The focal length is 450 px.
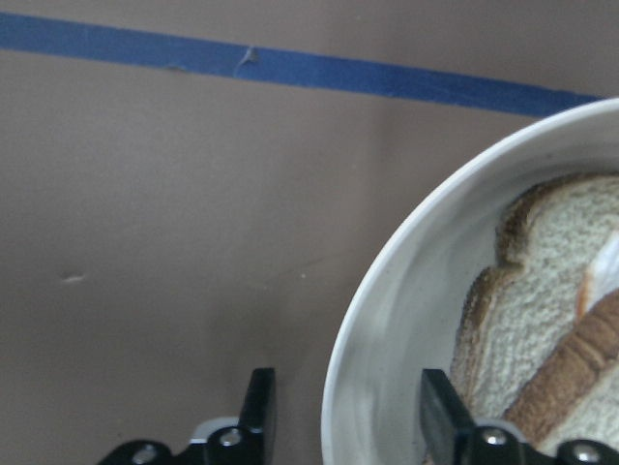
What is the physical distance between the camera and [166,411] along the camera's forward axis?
162 mm

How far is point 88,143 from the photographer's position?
137 mm

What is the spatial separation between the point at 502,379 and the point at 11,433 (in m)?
0.172

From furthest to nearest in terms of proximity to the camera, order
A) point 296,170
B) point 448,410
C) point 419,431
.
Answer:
point 419,431
point 296,170
point 448,410

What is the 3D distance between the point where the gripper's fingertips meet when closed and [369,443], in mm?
20

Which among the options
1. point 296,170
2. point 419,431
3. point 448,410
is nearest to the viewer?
point 448,410

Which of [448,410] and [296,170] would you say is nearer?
[448,410]

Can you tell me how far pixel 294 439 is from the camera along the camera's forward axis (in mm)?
171

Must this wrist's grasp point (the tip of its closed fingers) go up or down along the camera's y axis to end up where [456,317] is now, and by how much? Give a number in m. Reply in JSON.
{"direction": "up", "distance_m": 0.028}

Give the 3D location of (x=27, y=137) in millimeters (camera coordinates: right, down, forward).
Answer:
(-86, -29, 135)

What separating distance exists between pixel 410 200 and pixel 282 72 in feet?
0.196

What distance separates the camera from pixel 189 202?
145mm

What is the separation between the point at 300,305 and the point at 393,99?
0.076m

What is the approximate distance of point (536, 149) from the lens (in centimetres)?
14.0

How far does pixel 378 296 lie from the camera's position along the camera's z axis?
14.9 cm

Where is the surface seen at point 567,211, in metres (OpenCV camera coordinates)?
(0.081, -0.007, 0.142)

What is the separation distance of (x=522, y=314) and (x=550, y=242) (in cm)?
2.5

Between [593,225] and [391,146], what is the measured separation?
0.070 metres

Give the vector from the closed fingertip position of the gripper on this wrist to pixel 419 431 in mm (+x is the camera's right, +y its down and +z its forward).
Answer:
(28, 16, 7)

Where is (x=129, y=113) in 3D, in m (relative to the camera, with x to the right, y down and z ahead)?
(-0.056, -0.037, 0.137)

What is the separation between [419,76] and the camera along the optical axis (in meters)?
0.145

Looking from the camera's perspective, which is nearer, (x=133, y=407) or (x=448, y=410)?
(x=448, y=410)

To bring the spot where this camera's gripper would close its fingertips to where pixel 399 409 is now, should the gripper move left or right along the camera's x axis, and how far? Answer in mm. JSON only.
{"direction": "right", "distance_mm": 20}

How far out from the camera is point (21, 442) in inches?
6.20

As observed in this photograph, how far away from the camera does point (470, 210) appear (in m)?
0.150

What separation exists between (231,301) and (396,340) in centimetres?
5.9

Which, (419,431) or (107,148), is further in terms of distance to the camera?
(419,431)
